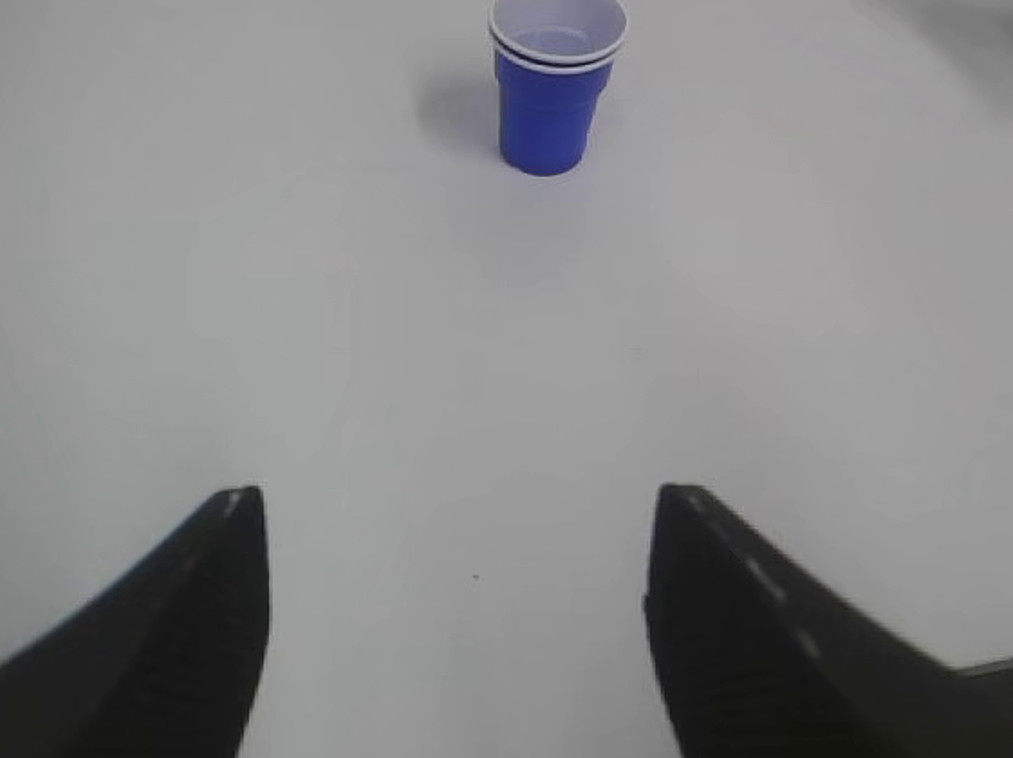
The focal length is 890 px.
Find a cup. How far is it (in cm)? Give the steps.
Pixel: (558, 31)
Edge pixels: (495, 57), (599, 94)
Span in pixels = sqrt((599 - 495)^2 + (94 - 57)^2) = 110 px
Actual span: about 5.6 cm
Distance = focal length * actual span / span in pixels = 890 * 5.6 / 110 = 45.3 cm
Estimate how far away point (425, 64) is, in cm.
54.9
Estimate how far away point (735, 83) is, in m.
0.539
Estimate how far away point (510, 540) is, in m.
0.361
